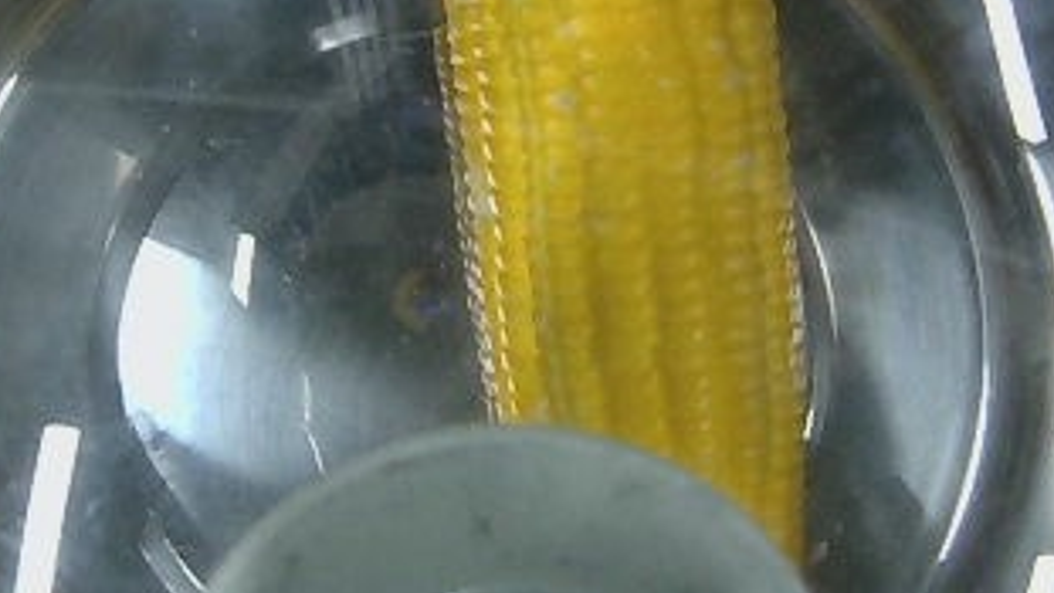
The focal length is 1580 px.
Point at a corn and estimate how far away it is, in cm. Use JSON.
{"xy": [625, 188], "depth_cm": 22.8}
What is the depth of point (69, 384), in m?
0.264
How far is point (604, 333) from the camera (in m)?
0.232
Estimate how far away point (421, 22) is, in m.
0.257
